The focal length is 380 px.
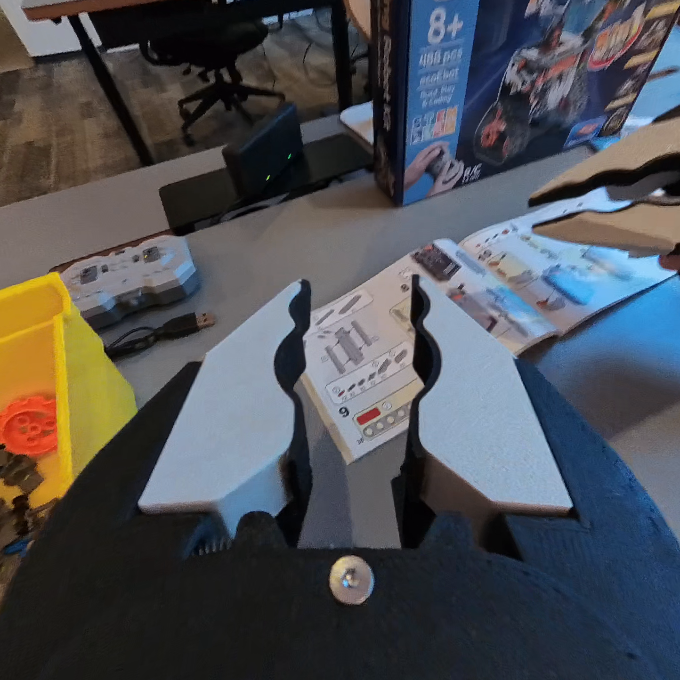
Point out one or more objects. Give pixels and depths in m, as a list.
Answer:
- tall blue cardboard kit box (542,30): 0.297 m
- yellow plastic parts bin (9,353): 0.228 m

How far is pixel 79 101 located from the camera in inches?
105.89

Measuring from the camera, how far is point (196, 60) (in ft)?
6.12

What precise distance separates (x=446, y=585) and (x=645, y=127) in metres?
0.23

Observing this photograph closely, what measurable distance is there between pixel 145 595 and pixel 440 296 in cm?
9.7

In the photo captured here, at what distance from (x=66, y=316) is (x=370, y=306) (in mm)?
193

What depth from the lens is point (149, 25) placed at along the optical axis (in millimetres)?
1181

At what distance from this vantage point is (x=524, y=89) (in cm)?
33.5

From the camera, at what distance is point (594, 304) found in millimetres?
276

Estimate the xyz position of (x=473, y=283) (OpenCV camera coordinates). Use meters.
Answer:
(0.106, -0.045, 0.287)

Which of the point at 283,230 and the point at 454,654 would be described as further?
the point at 283,230

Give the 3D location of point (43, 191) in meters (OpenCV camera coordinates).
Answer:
(-1.461, -0.750, 1.936)

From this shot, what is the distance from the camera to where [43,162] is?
7.012 ft

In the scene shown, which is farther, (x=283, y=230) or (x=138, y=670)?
(x=283, y=230)

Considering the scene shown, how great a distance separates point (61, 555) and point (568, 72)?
0.48 meters

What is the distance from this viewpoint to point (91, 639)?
0.163 feet

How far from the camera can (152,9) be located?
119.0 cm
